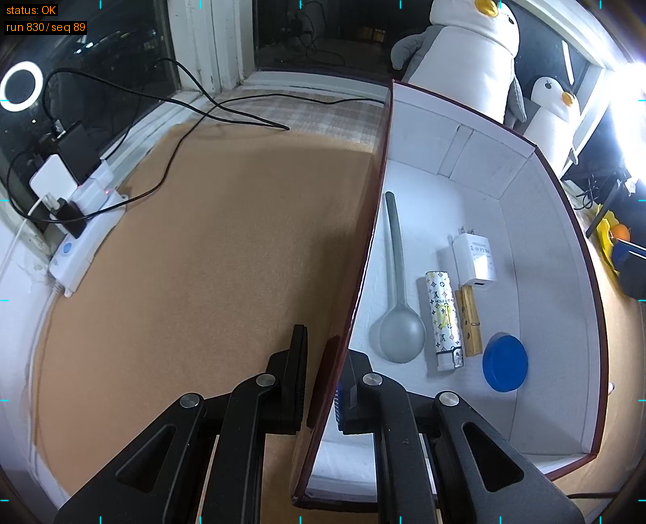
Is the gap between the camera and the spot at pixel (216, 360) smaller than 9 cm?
no

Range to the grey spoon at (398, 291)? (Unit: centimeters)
19.1

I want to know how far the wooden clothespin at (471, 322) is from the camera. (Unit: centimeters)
16.9

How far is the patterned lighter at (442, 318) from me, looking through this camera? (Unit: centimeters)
17.2

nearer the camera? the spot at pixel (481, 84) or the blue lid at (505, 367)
blue lid at (505, 367)

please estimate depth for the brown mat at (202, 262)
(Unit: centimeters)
19.4

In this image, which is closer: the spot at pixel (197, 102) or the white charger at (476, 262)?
white charger at (476, 262)

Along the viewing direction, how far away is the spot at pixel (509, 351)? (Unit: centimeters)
15.7

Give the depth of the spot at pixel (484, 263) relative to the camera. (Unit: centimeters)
18.4

